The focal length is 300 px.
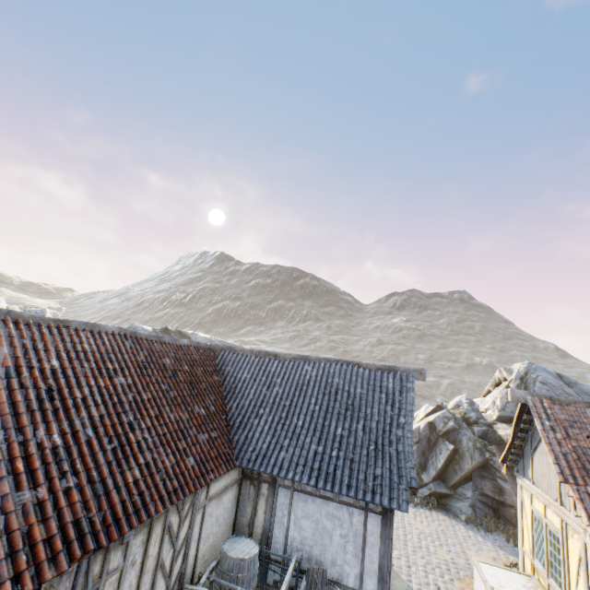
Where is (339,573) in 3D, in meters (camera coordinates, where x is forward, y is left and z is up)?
(7.32, -1.11, -6.92)

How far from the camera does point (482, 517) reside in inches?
514

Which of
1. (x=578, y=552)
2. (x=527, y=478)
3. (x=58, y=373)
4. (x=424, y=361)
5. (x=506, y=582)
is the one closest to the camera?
(x=58, y=373)

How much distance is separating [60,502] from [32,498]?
337 millimetres

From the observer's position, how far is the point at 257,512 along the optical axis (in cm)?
822

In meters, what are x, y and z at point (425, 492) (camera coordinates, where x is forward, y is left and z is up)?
(14.51, -6.42, -9.72)

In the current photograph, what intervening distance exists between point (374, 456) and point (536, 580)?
6.26 m

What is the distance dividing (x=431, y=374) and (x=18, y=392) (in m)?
65.4

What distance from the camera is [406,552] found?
398 inches

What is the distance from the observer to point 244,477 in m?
8.55

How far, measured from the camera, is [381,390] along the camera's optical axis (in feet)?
29.6

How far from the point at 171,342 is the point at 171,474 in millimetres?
4373

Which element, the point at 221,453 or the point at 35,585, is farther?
the point at 221,453

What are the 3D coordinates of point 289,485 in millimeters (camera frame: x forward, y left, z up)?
(8125, 165, -5243)

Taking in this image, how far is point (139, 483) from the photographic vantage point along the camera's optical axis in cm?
518

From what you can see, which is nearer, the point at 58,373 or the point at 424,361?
the point at 58,373

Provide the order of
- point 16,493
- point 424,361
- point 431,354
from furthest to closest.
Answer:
1. point 431,354
2. point 424,361
3. point 16,493

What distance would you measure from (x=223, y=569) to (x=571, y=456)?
8.91 metres

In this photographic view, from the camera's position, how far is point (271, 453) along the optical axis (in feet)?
26.0

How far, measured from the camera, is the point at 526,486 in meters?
9.36

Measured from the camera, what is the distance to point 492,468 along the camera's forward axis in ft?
46.2

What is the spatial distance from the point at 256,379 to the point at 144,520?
5478 mm

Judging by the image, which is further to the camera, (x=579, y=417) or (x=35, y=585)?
(x=579, y=417)
